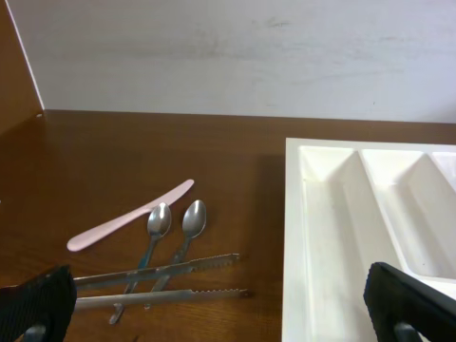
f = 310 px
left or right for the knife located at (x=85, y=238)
Left.
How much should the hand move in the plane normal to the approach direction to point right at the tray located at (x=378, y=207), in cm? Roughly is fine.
15 cm to the right; 9 cm down.
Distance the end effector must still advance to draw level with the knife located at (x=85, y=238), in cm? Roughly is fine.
21 cm.
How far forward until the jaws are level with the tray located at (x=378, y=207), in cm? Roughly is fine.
19 cm.
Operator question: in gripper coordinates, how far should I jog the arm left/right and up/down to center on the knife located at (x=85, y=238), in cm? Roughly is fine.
15 cm to the left; 15 cm down.
